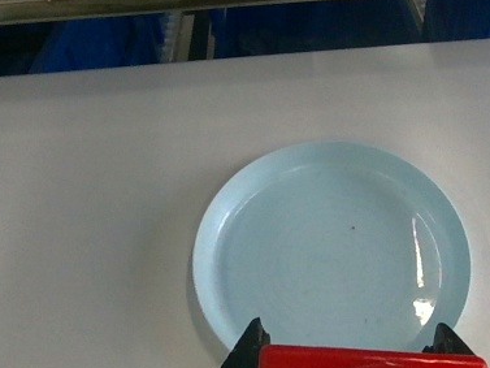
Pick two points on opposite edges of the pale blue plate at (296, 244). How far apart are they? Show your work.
True span ≈ 18.4 cm
Edge pixels: (195, 243), (467, 247)
Span in pixels = sqrt((467 - 195)^2 + (247 - 243)^2) = 272 px
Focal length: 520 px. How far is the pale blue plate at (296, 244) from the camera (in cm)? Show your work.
Distance from the camera = focal length * true span / span in pixels = 520 * 18.4 / 272 = 35.2 cm
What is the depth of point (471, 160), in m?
0.406
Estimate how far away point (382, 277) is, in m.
0.352
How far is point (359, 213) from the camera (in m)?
0.378
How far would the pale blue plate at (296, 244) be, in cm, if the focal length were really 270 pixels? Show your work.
Distance from the camera = focal length * true span / span in pixels = 270 * 18.4 / 272 = 18.3 cm
